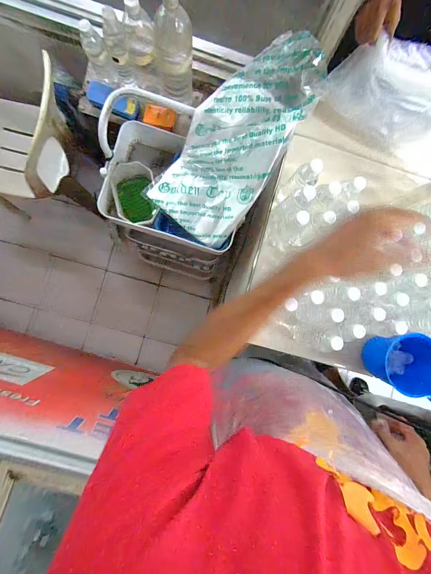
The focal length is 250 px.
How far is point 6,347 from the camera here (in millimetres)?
1107

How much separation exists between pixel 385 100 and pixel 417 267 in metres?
0.422

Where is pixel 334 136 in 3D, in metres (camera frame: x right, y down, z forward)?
(0.340, -0.430, 0.721)

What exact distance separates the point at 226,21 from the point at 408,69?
1.940 ft

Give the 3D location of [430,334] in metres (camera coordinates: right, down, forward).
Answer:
(0.544, 0.120, 0.638)

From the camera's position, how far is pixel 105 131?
647 millimetres

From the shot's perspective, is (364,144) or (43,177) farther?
(43,177)

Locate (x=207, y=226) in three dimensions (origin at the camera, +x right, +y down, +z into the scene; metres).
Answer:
(-0.025, -0.186, 0.771)

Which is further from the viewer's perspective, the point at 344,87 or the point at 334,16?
the point at 344,87

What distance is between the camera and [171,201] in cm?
74.1

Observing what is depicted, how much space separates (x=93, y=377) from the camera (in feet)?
3.111

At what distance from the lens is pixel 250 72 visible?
53.4cm

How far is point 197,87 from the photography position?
85.7cm

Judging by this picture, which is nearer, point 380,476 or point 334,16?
point 380,476

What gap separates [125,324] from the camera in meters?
1.580

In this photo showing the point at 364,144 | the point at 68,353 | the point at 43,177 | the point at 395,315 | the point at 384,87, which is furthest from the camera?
the point at 68,353

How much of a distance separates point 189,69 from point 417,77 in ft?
1.809

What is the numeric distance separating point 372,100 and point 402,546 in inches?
32.86

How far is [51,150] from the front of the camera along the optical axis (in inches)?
38.34

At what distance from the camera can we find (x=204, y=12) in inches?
32.08

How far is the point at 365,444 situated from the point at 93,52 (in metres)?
1.048

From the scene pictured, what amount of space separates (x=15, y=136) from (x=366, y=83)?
1384 millimetres

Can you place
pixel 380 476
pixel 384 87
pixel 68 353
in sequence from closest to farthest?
pixel 380 476 < pixel 384 87 < pixel 68 353
